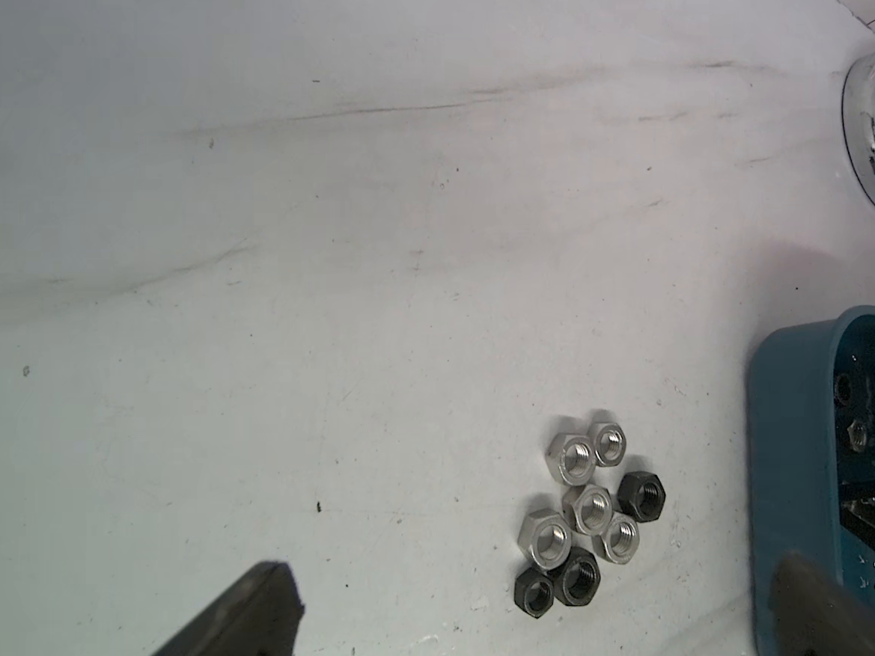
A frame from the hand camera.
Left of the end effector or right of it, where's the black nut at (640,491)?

right

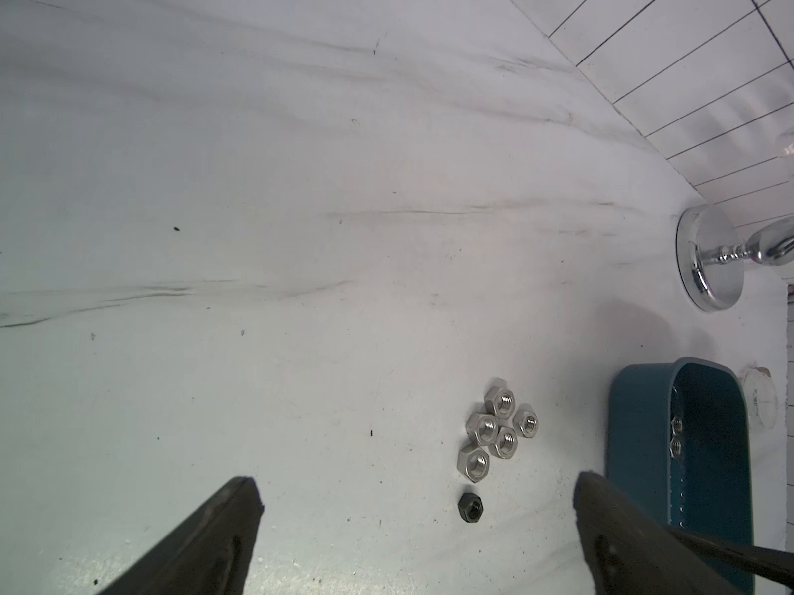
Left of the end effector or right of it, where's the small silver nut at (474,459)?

right

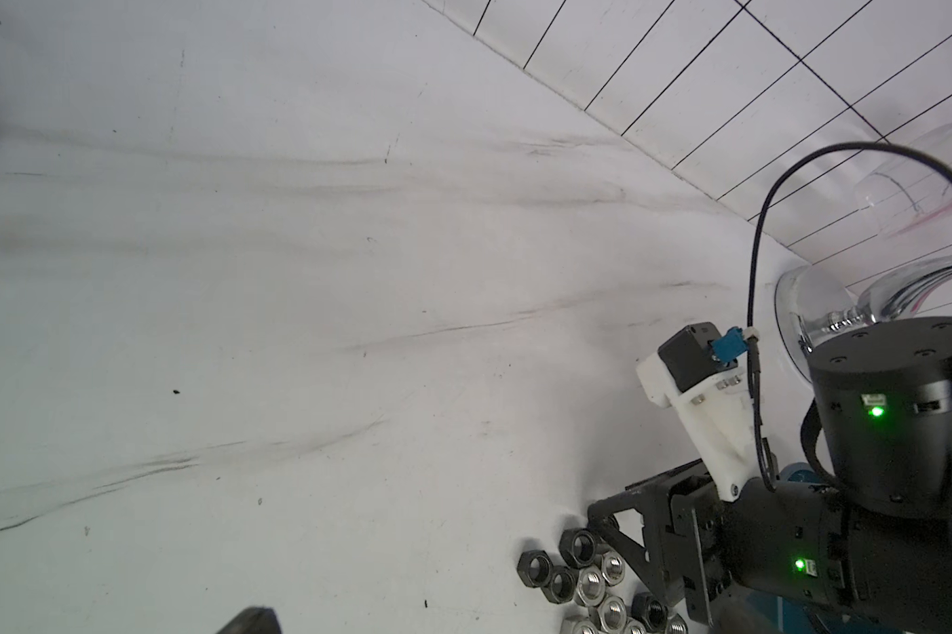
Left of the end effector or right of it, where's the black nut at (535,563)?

right

